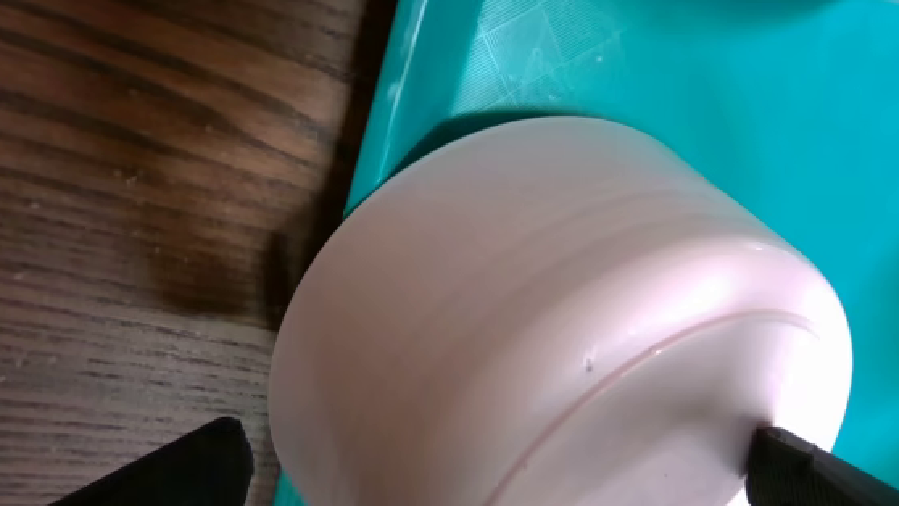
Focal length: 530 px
The gripper is lined up with the overturned white bowl @ (564, 326) once it moves 9 mm to the right and 35 mm up.
The distance between the lens and the overturned white bowl @ (564, 326) is 67 mm.
